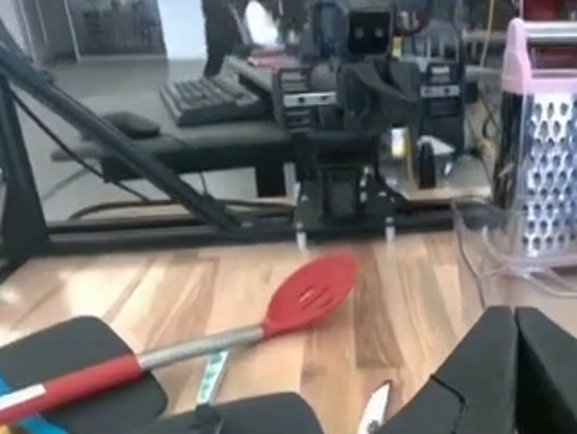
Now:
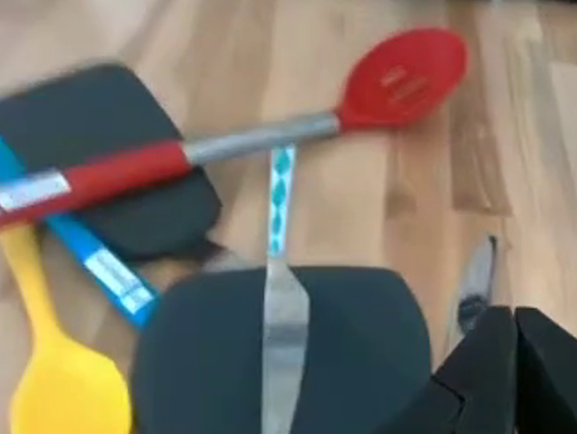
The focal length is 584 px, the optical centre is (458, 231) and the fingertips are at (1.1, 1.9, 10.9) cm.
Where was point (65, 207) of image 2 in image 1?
[41, 407]
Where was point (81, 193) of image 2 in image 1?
[54, 394]
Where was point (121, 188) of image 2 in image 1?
[86, 390]
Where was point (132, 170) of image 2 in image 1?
[94, 376]
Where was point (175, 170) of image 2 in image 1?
[129, 373]
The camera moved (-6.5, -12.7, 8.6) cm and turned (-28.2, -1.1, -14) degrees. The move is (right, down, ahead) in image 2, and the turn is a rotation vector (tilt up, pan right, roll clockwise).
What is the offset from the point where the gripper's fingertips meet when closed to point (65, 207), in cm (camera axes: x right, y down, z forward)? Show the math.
Match in image 1: (41, 407)
Lens distortion: small
With the camera's turn undone = (41, 407) rotated by (28.2, 1.1, 14) degrees = (56, 9)
Shift in y = 9 - 207 = -198 px
Pixels from centre = 9 - 231 = -222 px
Depth = (focal length * move down - pixels from centre * move ahead) / shift = (584 * (-12.7) - (-222) * 8.6) / (-198) = (-7416.8 - (-1909.2)) / (-198) = -5507.6 / (-198) = 27.8 cm
Right of the camera ≈ -19.0 cm
Down from the camera ≈ -1.1 cm
From the fingertips = (right, down, depth) - fingertips = (-19.0, -1.1, 27.8) - (1.1, 1.9, 10.9) = (-20.1, -3.0, 16.9) cm
Is that point where the fingertips would close? no
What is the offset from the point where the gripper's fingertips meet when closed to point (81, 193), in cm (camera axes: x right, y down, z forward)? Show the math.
Match in image 1: (54, 394)
Lens distortion: small
With the camera's turn undone = (54, 394) rotated by (28.2, 1.1, 14) degrees = (68, -1)
Shift in y = -1 - 193 = -194 px
Pixels from centre = -1 - 231 = -232 px
Depth = (focal length * move down - pixels from centre * move ahead) / shift = (584 * (-12.7) - (-232) * 8.6) / (-194) = (-7416.8 - (-1995.2)) / (-194) = -5421.6 / (-194) = 27.9 cm
Right of the camera ≈ -18.2 cm
Down from the camera ≈ -1.8 cm
From the fingertips = (right, down, depth) - fingertips = (-18.2, -1.8, 27.9) - (1.1, 1.9, 10.9) = (-19.3, -3.7, 17.0) cm
Is that point where the fingertips would close? no
